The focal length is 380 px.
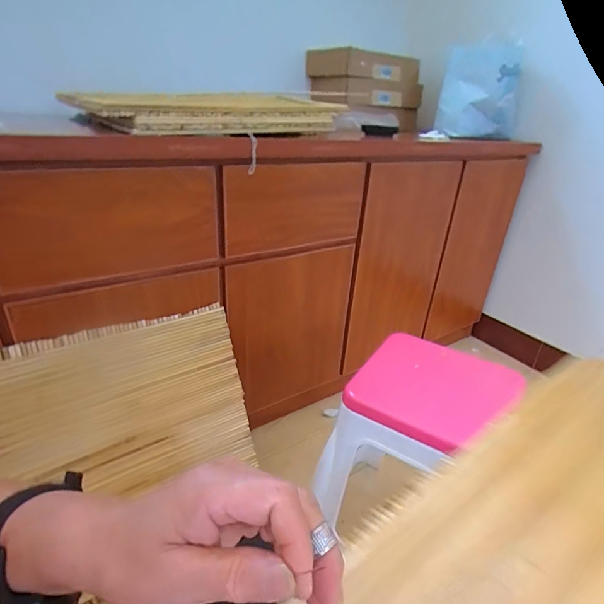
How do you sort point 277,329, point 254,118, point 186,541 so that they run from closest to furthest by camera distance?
point 186,541
point 254,118
point 277,329

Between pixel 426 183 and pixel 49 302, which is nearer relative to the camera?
pixel 49 302

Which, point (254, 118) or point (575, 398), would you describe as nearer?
point (575, 398)

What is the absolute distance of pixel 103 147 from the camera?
59.3 cm

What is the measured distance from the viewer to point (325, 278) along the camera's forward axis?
100.6cm

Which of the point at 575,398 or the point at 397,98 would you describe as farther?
the point at 397,98

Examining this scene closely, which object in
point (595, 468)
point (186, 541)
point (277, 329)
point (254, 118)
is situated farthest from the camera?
point (277, 329)

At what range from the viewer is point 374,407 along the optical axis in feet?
2.086

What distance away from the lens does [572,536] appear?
0.866 ft

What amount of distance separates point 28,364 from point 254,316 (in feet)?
1.541

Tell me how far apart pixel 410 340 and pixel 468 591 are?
0.544 metres

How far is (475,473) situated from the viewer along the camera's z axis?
0.371 metres

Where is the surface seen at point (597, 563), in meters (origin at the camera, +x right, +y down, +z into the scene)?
(0.185, 0.164, 0.239)

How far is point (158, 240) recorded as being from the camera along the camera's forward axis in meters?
0.721

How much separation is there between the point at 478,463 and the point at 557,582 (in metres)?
0.143

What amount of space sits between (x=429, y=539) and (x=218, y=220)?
64.4 cm

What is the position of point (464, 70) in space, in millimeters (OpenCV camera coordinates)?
(576, -819, 1355)

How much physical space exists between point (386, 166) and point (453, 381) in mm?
600

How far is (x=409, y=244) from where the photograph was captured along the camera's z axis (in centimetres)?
121.1

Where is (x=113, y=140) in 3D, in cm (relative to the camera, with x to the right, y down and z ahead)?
(-29.2, -25.0, 59.2)

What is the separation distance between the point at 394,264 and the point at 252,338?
0.531 meters

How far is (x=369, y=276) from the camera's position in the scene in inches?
47.04

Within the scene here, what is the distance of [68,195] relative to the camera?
0.596 metres
